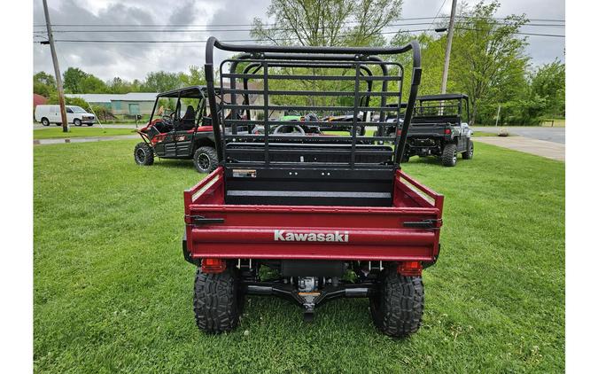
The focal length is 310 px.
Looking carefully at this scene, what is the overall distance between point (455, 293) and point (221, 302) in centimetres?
214

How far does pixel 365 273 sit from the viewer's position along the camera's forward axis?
7.28 feet

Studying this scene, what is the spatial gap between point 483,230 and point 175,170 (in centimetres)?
733

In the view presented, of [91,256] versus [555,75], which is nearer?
[91,256]

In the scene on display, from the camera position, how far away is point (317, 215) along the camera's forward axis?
185cm

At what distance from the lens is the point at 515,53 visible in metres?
34.6

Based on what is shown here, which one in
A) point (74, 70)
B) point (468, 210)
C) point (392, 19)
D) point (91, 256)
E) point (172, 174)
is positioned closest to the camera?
point (91, 256)

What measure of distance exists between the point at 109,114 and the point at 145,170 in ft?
127

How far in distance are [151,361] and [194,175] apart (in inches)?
244

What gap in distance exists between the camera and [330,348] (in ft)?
7.10

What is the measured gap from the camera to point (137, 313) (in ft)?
8.32

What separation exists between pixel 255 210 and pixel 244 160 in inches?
42.9

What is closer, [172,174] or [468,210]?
[468,210]

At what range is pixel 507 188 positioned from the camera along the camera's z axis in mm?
6812

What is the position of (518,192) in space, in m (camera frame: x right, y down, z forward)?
(4.63, 0.12, 6.48)

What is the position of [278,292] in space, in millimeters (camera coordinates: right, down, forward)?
(-141, 729, 2137)

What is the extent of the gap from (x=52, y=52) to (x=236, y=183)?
21561 millimetres

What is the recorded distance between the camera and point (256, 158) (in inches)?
110

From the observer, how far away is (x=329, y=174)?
262cm

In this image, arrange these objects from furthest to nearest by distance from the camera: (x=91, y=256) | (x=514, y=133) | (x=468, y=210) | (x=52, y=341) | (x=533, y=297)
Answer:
(x=514, y=133)
(x=468, y=210)
(x=91, y=256)
(x=533, y=297)
(x=52, y=341)

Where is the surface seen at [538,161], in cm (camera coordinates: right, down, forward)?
(795, -84, 1023)

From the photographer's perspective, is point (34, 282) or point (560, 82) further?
point (560, 82)

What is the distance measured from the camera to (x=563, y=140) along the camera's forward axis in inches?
742
